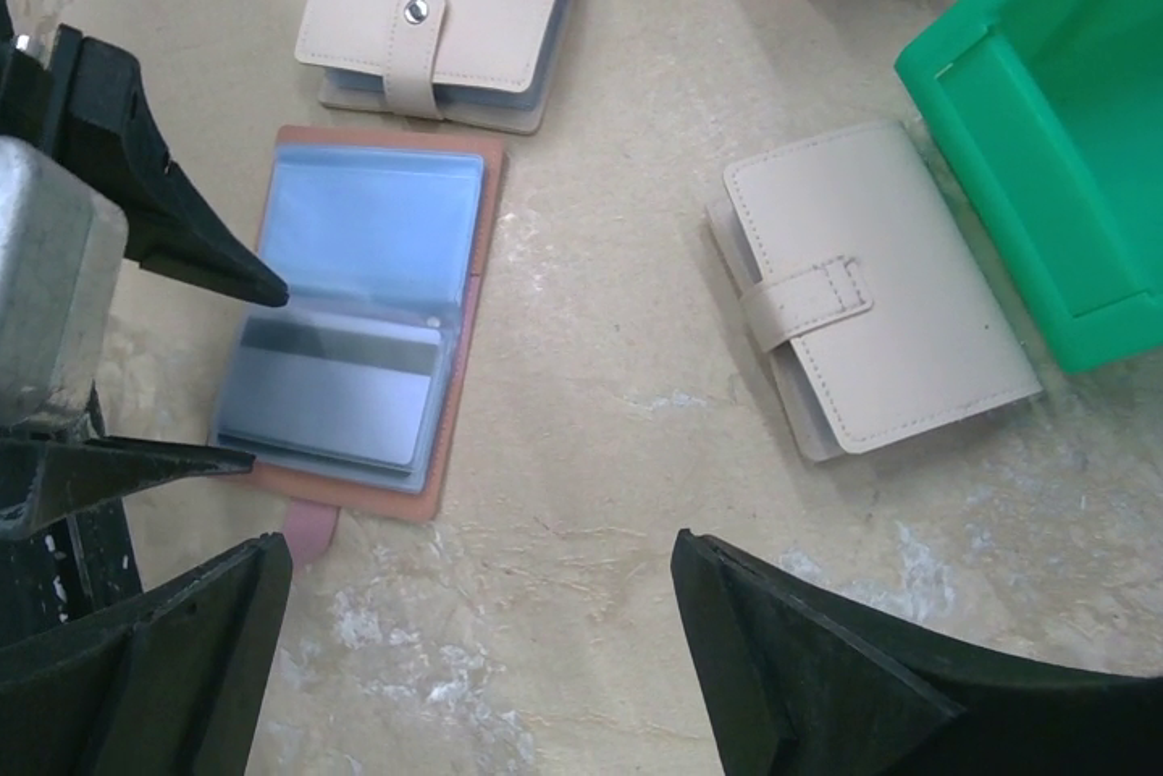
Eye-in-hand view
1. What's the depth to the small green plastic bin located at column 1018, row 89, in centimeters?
~21.2 centimeters
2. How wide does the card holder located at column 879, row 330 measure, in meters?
~0.074 meters
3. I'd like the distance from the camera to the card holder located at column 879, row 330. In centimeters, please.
~22.2 centimeters
